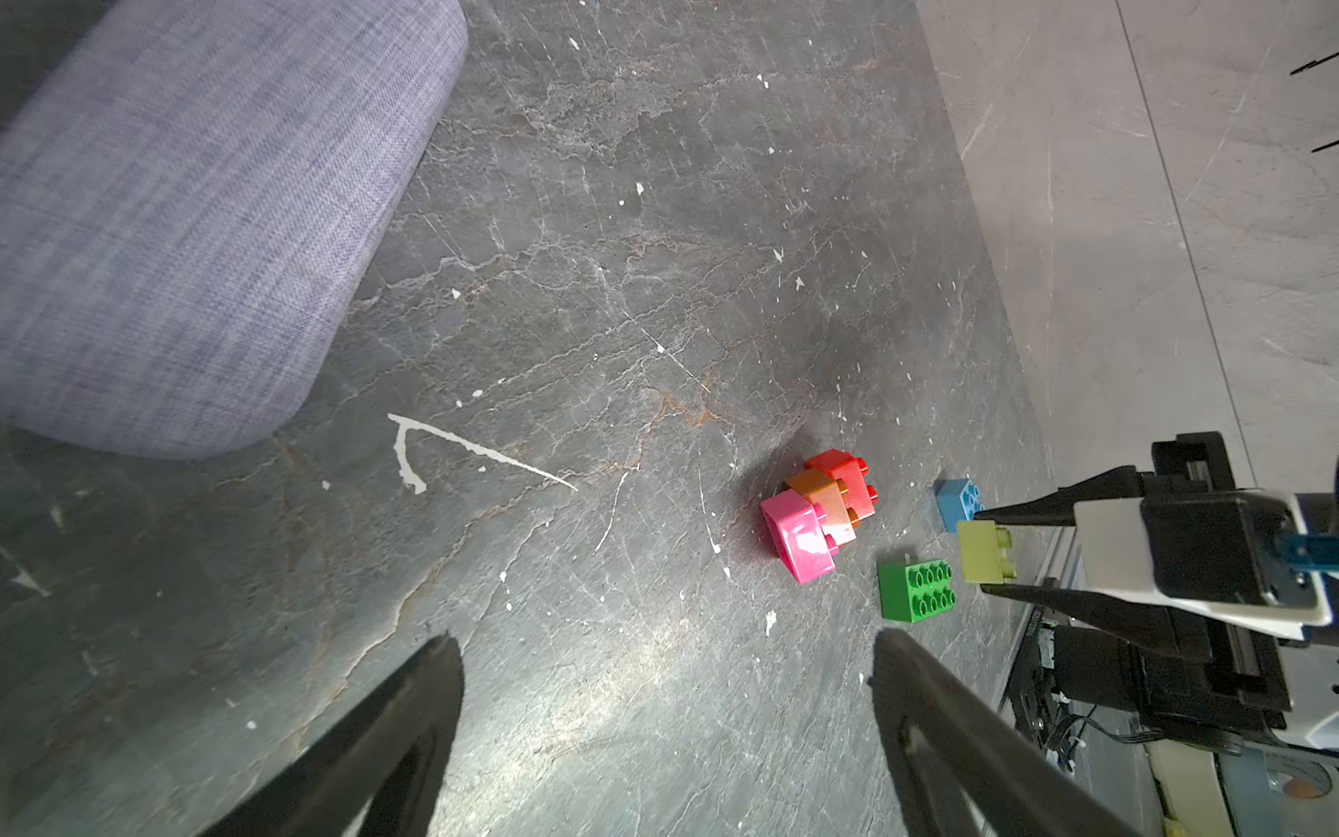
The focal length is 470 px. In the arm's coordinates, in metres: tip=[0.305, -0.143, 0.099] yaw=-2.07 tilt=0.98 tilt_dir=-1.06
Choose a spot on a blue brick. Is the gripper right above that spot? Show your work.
Blue brick: pixel (959, 495)
Going straight down, the gripper lands at: (512, 623)
Error right in the image ≈ 0.357 m
Error up in the image ≈ 0.065 m
Image right, in the arm's axes = (cos(yaw), sin(yaw)) = (cos(-2.07), sin(-2.07)) = (-0.479, -0.878)
Image up, in the arm's axes = (-sin(yaw), cos(yaw)) = (0.878, -0.479)
Move = error right · image right + error up · image up = 0.357 · (-0.479, -0.878) + 0.065 · (0.878, -0.479) = (-0.114, -0.345) m
New position = tip + move = (0.305, -0.143) + (-0.114, -0.345) = (0.191, -0.488) m
Distance to move = √((-0.114)² + (-0.345)²) = 0.363 m
Lined up (within 0.02 m)? 0.363 ≥ 0.02, so no
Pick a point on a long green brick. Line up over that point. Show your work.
Long green brick: pixel (918, 597)
Going straight down, the gripper lands at: (512, 623)
Error right in the image ≈ 0.261 m
Error up in the image ≈ -0.003 m
Image right, in the arm's axes = (cos(yaw), sin(yaw)) = (cos(-2.07), sin(-2.07)) = (-0.479, -0.878)
Image up, in the arm's axes = (-sin(yaw), cos(yaw)) = (0.878, -0.479)
Move = error right · image right + error up · image up = 0.261 · (-0.479, -0.878) + (-0.003) · (0.878, -0.479) = (-0.128, -0.228) m
New position = tip + move = (0.305, -0.143) + (-0.128, -0.228) = (0.177, -0.371) m
Distance to move = √((-0.128)² + (-0.228)²) = 0.261 m
Lined up already (within 0.02 m)? 0.261 ≥ 0.02, so no
